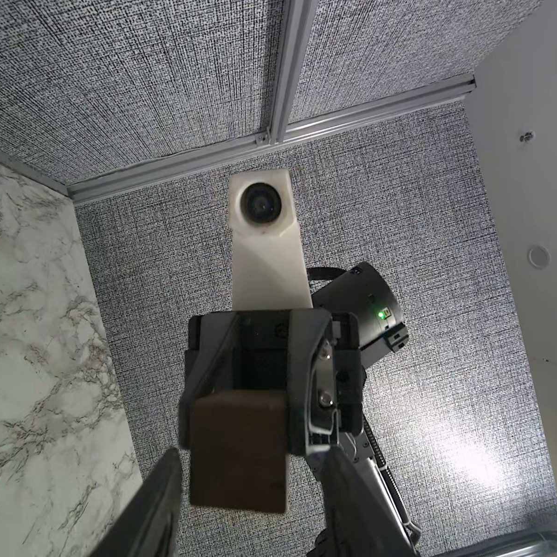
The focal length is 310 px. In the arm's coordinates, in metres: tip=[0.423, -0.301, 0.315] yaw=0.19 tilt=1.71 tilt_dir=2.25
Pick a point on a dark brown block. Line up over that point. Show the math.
Dark brown block: pixel (237, 468)
Going straight down, the gripper lands at: (250, 466)
Gap right in the picture ≈ -0.003 m
Gap up in the picture ≈ -0.005 m
Picture right, in the arm's axes = (cos(yaw), sin(yaw)) = (cos(0.19), sin(0.19)) = (0.982, 0.189)
Picture up, in the arm's axes = (-sin(yaw), cos(yaw)) = (-0.189, 0.982)
Move = gap right · picture right + gap up · picture up = -0.003 · (0.982, 0.189) + (-0.005) · (-0.189, 0.982) = (-0.002, -0.005) m
New position = tip + move = (0.423, -0.301) + (-0.002, -0.005) = (0.421, -0.306) m
Distance to move = √((-0.002)² + (-0.005)²) = 0.005 m
Lined up already (within 0.02 m)? 0.005 < 0.02, so yes
